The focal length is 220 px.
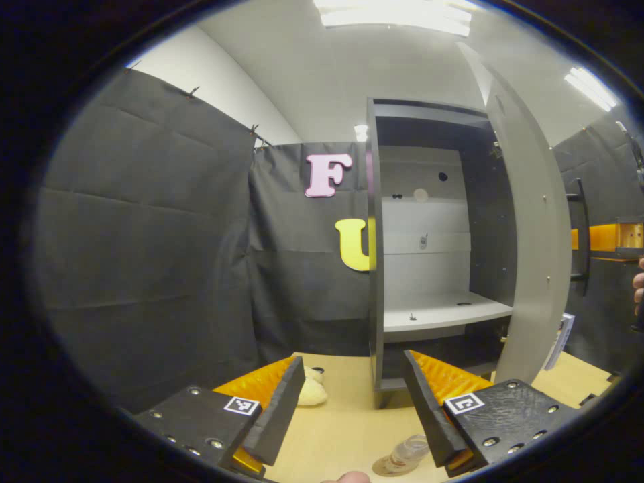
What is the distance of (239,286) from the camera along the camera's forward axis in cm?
108.4

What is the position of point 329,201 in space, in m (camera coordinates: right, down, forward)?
(0.038, -0.260, 1.210)

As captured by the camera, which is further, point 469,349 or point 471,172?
point 471,172

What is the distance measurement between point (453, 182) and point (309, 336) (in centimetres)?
111.0

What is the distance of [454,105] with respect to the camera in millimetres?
418

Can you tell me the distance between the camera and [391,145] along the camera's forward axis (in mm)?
738

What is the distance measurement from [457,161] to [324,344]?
1.21 metres

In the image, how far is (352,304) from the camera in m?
1.06

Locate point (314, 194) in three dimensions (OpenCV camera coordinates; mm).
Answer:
(-50, -318, 1262)

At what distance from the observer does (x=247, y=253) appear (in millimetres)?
1173

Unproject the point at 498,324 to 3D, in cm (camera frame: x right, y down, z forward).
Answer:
(50.1, 27.5, 41.7)

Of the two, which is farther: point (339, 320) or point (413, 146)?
point (339, 320)

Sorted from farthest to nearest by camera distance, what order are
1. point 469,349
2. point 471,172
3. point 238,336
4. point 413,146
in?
point 238,336 → point 413,146 → point 471,172 → point 469,349

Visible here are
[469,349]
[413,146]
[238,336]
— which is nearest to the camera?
[469,349]

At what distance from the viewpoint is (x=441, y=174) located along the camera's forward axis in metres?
0.70

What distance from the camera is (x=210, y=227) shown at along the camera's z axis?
97.2cm

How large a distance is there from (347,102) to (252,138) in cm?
179.1

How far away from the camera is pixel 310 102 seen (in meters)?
2.33

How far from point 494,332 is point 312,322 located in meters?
0.88

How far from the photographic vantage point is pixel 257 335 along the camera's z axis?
3.642 ft

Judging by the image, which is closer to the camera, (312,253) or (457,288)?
(457,288)

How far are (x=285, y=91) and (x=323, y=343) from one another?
298.5 cm

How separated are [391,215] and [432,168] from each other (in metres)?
0.28
